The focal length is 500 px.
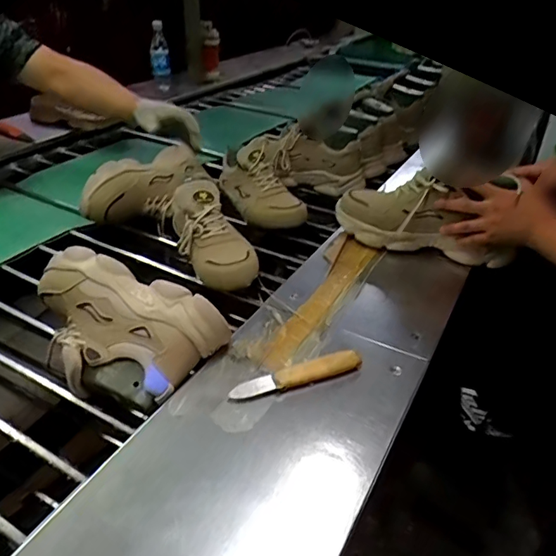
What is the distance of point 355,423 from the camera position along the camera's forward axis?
53.0 cm

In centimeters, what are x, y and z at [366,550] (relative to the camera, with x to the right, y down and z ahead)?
(19.3, 59.6, 108.6)

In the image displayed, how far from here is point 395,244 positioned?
78.8 cm

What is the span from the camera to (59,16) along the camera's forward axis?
243.6 cm

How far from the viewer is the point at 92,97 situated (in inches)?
42.19

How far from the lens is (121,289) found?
60.8cm

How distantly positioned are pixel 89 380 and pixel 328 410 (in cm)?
28.5

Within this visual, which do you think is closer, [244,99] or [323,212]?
[323,212]

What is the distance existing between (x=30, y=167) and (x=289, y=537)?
42.46 inches

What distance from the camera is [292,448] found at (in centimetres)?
50.6

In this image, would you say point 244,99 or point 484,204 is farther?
point 244,99

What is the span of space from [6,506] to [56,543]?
551 millimetres

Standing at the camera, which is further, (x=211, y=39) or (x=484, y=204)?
(x=211, y=39)

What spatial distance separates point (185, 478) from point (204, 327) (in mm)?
170

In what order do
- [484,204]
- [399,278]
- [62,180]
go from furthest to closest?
1. [62,180]
2. [399,278]
3. [484,204]

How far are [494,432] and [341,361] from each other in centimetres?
34.8

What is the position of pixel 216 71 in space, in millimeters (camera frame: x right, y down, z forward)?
(-202, -677, 1627)

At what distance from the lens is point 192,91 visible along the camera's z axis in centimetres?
164.6

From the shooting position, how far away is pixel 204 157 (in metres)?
1.20

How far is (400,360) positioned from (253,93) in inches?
54.24

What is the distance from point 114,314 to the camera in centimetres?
59.5

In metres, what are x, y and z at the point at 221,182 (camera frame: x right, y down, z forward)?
(-0.115, -0.195, 1.015)

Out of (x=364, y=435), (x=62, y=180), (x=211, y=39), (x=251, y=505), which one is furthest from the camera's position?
(x=211, y=39)
